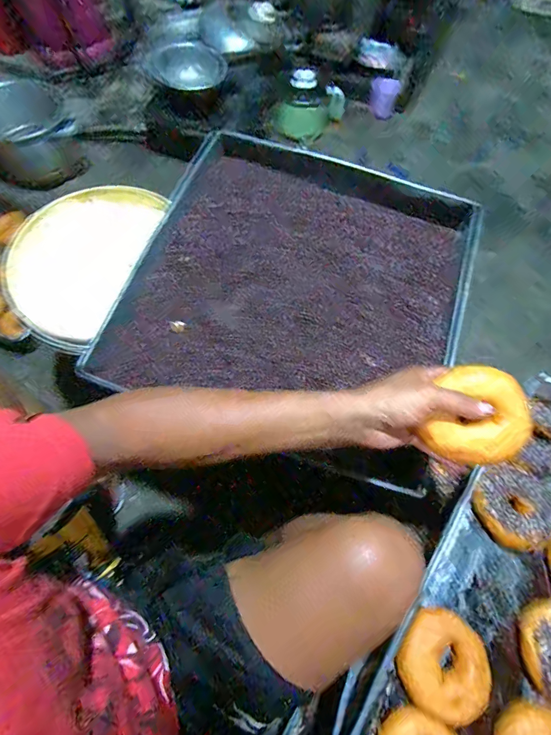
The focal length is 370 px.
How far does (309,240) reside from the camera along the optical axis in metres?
0.601

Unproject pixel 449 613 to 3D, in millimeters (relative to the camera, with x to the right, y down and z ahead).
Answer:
(215, 304, 456)

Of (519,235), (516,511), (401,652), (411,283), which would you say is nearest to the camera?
(401,652)

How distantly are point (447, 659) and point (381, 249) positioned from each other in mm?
564

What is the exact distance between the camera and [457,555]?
1.603 ft

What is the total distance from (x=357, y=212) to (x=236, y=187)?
207 millimetres

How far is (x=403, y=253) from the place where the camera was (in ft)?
1.997

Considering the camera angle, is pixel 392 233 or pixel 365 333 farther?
pixel 392 233

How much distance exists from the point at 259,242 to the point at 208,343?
0.188m

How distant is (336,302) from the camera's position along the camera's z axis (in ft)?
1.842

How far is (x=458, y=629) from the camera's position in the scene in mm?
447

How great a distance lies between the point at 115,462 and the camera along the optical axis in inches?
13.51

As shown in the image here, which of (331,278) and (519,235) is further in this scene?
(519,235)

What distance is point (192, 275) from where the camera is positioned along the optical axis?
553 mm

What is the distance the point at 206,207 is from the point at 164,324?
0.203m

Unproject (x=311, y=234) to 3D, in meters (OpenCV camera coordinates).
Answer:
(0.058, -0.218, 0.604)

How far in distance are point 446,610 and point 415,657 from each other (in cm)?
6.9

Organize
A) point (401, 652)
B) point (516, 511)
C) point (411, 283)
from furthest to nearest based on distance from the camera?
point (411, 283), point (516, 511), point (401, 652)

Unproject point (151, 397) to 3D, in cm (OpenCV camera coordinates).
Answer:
(-11.7, 2.8, 34.7)

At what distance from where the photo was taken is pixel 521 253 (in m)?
1.222

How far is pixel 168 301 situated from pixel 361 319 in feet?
0.939

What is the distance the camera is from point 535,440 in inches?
20.11

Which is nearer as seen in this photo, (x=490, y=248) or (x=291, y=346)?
(x=291, y=346)
